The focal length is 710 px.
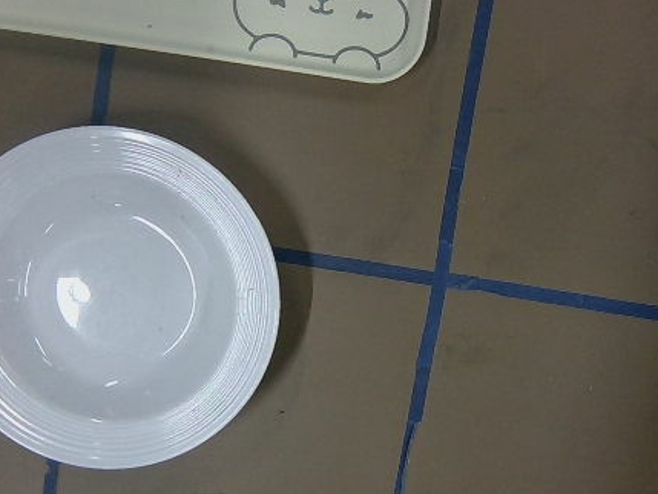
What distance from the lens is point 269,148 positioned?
0.488 m

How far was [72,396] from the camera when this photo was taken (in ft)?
1.616

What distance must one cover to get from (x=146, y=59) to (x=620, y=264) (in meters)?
0.350

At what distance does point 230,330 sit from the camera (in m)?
0.480

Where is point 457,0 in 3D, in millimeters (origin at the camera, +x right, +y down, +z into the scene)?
(86, -164, 471)

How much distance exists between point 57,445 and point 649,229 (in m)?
0.424

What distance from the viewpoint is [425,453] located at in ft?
1.641

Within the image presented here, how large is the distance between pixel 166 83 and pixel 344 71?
119 millimetres

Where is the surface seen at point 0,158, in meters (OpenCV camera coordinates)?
(-0.205, -0.055, 0.465)

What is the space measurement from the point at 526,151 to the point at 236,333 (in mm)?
230

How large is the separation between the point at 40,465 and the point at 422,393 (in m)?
0.273

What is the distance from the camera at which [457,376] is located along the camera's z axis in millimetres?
494

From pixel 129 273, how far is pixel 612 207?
1.090ft

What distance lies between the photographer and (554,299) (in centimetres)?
48.5

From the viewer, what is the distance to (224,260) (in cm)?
47.3

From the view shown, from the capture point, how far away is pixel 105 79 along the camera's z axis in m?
0.491

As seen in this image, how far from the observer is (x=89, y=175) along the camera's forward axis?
0.471m

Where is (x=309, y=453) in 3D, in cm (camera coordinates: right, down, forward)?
(-1.4, 14.6, 50.5)
